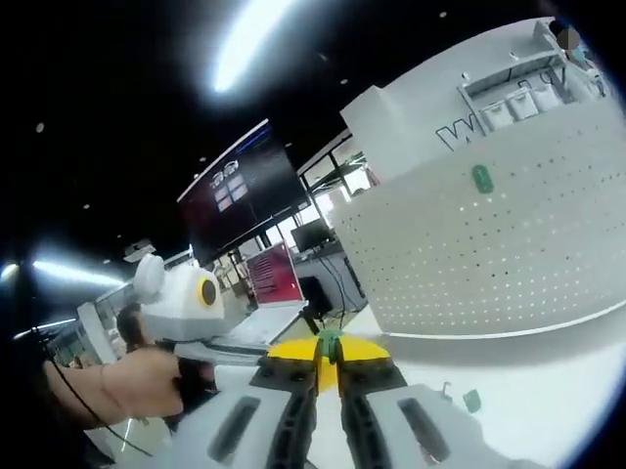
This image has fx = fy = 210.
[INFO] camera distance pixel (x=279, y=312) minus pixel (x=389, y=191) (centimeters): 41
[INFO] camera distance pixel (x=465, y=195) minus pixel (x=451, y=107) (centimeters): -159
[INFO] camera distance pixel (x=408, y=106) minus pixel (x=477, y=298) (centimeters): 194
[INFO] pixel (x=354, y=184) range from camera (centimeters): 404
